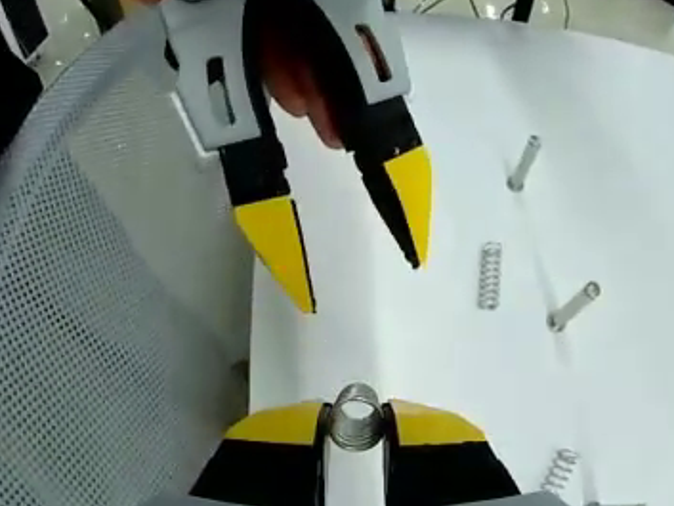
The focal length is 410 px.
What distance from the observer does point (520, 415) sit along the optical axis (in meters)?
0.236

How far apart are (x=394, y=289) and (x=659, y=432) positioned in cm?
24.8

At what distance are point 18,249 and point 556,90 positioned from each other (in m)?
0.549

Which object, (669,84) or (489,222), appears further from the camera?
(669,84)

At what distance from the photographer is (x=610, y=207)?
0.325 metres

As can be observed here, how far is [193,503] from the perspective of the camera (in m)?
0.059

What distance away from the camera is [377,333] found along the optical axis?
0.272 m

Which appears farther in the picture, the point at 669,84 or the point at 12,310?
the point at 669,84

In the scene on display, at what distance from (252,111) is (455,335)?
20.5 cm

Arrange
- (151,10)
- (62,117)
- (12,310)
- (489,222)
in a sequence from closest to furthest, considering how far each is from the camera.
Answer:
1. (12,310)
2. (62,117)
3. (151,10)
4. (489,222)

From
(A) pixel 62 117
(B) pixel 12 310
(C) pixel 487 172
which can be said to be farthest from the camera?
(C) pixel 487 172

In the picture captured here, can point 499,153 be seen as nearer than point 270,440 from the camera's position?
No

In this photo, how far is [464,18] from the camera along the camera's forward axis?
0.515 m

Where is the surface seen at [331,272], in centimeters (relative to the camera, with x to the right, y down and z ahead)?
(-0.4, 1.4, 29.7)

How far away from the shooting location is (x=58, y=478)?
165 millimetres

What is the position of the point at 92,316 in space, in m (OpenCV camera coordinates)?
(-0.162, 0.044, 0.232)

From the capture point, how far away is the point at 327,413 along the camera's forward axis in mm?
113

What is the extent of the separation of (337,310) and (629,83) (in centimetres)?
54.7

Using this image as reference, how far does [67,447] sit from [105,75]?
0.236m

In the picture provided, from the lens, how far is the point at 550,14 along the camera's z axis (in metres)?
2.156

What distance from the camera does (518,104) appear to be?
1.318ft

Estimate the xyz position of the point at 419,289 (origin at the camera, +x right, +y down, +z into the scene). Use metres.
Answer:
(0.059, 0.027, 0.288)

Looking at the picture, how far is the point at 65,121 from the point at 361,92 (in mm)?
180
